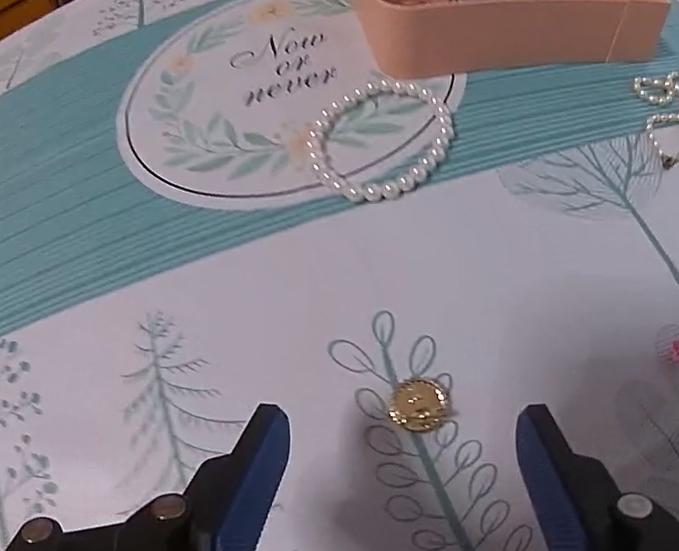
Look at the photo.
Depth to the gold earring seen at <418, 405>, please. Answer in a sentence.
Measured from the camera, the gold earring seen at <418, 405> is 6.3 inches away.

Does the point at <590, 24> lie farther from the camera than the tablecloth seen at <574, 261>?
Yes.

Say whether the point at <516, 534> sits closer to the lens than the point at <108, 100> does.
Yes.

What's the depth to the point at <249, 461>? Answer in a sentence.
In this image, the depth of the point at <249, 461> is roughly 3.7 inches.

